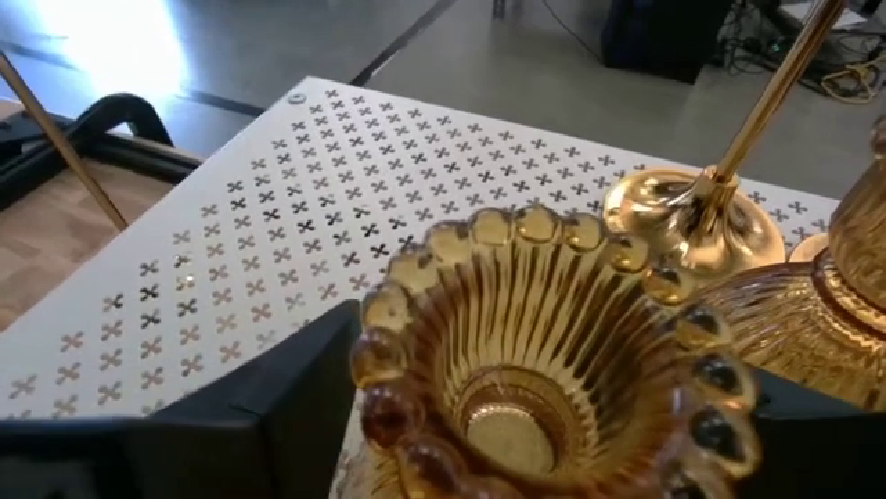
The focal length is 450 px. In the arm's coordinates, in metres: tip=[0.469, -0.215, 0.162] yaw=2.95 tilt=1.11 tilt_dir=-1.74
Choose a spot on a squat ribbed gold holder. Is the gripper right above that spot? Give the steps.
Squat ribbed gold holder: pixel (546, 352)
Where the gripper would land: (484, 326)
Gap right in the image ~ 0.012 m
Gap up in the image ~ -0.013 m
Image right, in the arm's axes = (cos(yaw), sin(yaw)) = (cos(2.95), sin(2.95)) = (-0.982, 0.190)
Image up, in the arm's axes = (-sin(yaw), cos(yaw)) = (-0.190, -0.982)
Move = gap right * image right + gap up * image up = 0.012 * (-0.982, 0.190) + (-0.013) * (-0.190, -0.982) = (-0.009, 0.015) m
Target = tip + move = (0.469, -0.215) + (-0.009, 0.015) = (0.460, -0.200) m
Length of the move = sqrt((-0.009)**2 + 0.015**2) = 0.017 m
Lined up (within 0.02 m)? 0.017 < 0.02, so yes
